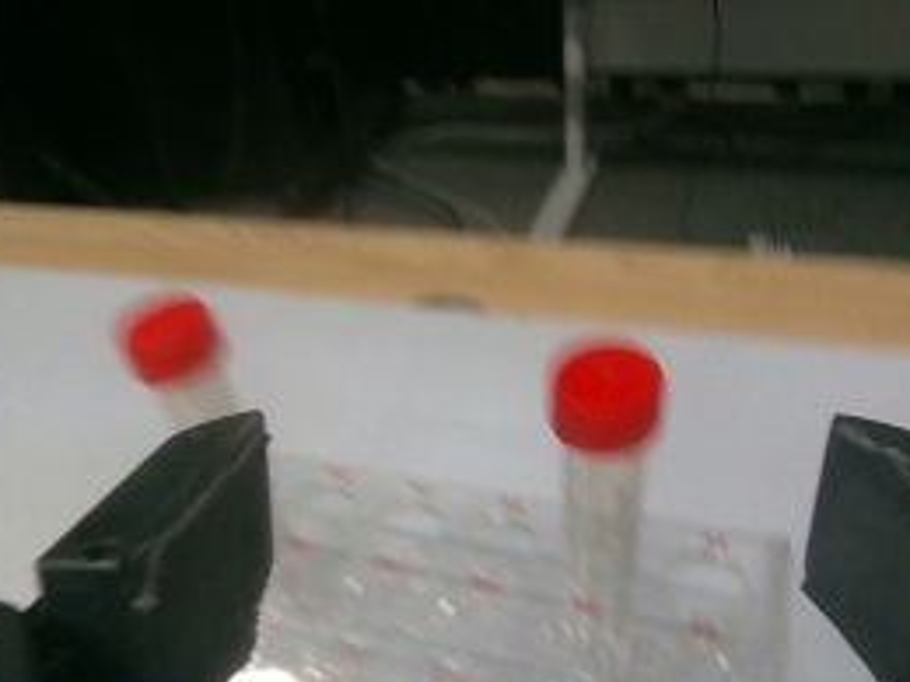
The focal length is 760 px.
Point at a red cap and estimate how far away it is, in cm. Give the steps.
Location: (607, 375)
Edge pixels: (553, 391), (661, 399)
Size in pixels = √((661 − 553)² + (399 − 391)²) = 108 px
Actual size ≈ 1.8 cm
Distance = focal length × actual size ÷ size in pixels = 760 × 1.8 ÷ 108 = 12.7 cm
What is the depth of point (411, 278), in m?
0.428
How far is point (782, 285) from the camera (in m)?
0.388
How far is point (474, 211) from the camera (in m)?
1.660
